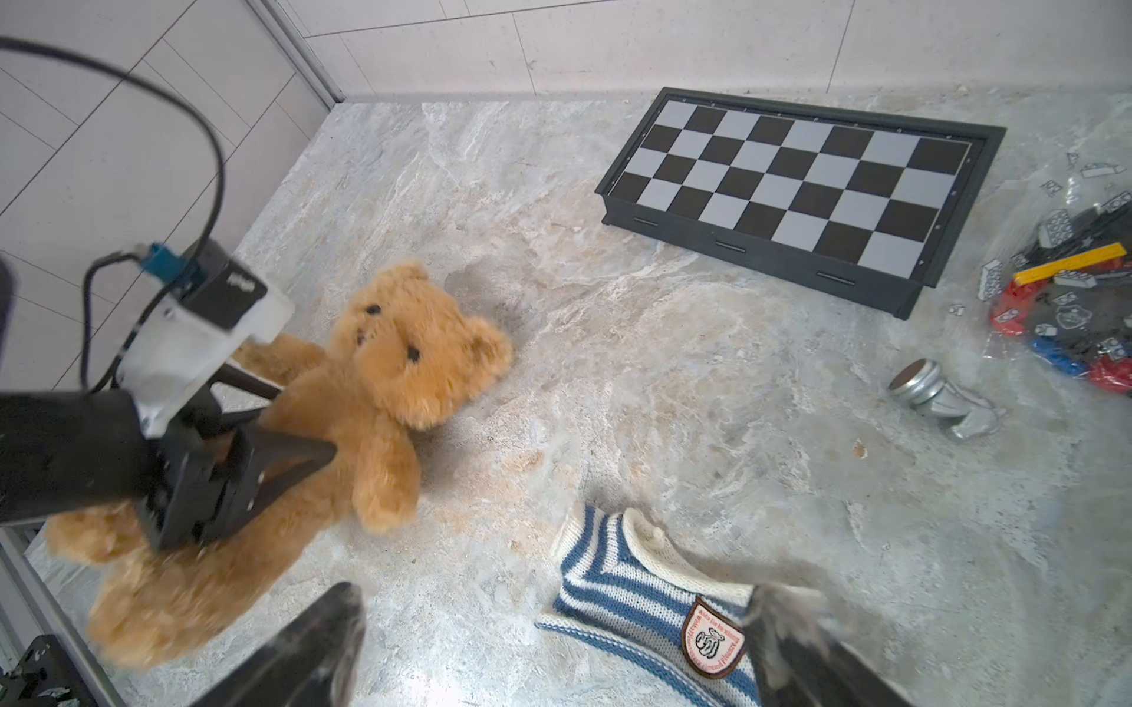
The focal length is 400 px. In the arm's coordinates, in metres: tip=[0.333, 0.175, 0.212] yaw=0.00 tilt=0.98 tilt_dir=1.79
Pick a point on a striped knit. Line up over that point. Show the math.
Striped knit: pixel (631, 585)
Going straight down, the gripper lands at: (631, 602)
Error right in the picture: about 0.001 m
Error up in the picture: about 0.009 m
Picture right, in the arm's axes = (cos(yaw), sin(yaw)) = (cos(0.00), sin(0.00)) = (1.000, 0.000)
Picture up, in the arm's axes = (-sin(yaw), cos(yaw)) = (0.000, 1.000)
Move = error right * picture right + error up * picture up = 0.001 * (1.000, 0.000) + 0.009 * (0.000, 1.000) = (0.001, 0.009) m
Target = tip + move = (0.333, 0.175) + (0.001, 0.009) = (0.334, 0.184) m
Length of the move = sqrt(0.001^2 + 0.009^2) = 0.009 m
Lined up to begin with (within 0.02 m)? 0.009 < 0.02, so yes
